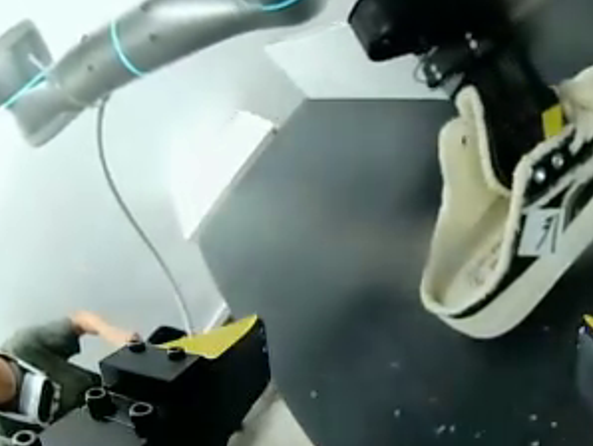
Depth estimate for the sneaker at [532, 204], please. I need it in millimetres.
~237 millimetres
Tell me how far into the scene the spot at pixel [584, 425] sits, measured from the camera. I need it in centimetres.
~19.9 centimetres
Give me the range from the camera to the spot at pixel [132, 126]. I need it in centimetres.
~150.6 centimetres
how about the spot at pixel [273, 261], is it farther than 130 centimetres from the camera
No
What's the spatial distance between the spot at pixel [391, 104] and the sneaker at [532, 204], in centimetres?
~37.5 centimetres
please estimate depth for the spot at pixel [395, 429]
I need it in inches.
~12.2 inches
